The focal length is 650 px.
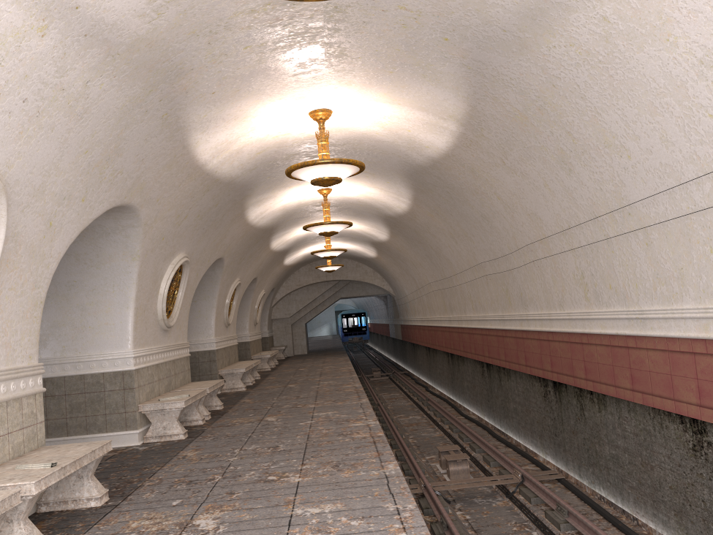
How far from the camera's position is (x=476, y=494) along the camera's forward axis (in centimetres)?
878

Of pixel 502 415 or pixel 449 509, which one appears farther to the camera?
pixel 502 415

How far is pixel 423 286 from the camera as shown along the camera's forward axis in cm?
1906

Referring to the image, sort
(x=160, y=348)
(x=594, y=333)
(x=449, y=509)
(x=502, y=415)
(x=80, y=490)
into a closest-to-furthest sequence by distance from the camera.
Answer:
(x=80, y=490), (x=594, y=333), (x=449, y=509), (x=160, y=348), (x=502, y=415)

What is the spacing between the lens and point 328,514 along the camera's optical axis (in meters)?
4.64

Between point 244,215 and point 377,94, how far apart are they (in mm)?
5343

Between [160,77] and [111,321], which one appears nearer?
[160,77]

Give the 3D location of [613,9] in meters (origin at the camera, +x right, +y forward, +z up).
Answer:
(1.71, 4.31, 1.72)

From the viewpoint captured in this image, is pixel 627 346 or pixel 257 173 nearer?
pixel 627 346

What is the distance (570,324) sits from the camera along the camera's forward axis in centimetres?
799

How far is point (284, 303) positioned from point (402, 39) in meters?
22.6

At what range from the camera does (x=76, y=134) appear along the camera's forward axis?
5299 millimetres

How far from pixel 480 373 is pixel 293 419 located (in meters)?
5.61

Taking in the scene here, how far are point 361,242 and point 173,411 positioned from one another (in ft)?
42.3

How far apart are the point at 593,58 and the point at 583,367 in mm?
4059

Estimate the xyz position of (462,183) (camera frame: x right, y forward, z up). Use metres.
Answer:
(1.56, 9.55, 1.24)

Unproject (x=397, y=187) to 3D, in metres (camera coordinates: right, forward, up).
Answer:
(0.75, 11.93, 1.47)

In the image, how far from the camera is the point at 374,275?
27362 millimetres

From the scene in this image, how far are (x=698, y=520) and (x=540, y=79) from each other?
13.5ft

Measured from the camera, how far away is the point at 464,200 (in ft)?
33.4

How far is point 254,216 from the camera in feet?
42.4

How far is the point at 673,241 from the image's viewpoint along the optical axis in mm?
5363

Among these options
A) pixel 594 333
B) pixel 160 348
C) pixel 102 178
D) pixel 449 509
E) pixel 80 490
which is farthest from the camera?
pixel 160 348
